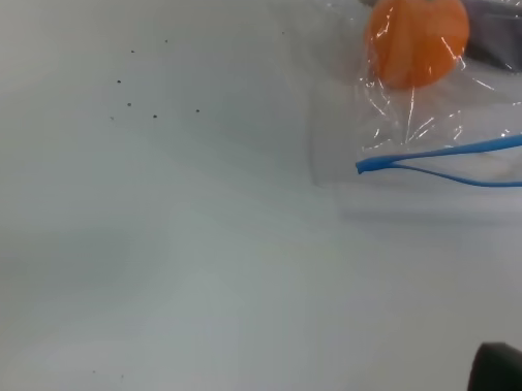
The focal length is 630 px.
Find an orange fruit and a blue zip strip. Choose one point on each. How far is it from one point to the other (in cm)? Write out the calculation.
Orange fruit: at (417, 30), depth ≈ 46.1 cm
Blue zip strip: at (371, 164), depth ≈ 45.1 cm
Gap across the image ≈ 10.4 cm
Depth gap = 46.1 - 45.1 = 1.0 cm
Distance = √(gap across the image² + depth gap²) = √(10.4² + 1.0²) = 10.4 cm
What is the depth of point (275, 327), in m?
0.385
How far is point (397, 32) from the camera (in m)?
0.470
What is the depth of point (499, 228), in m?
0.422
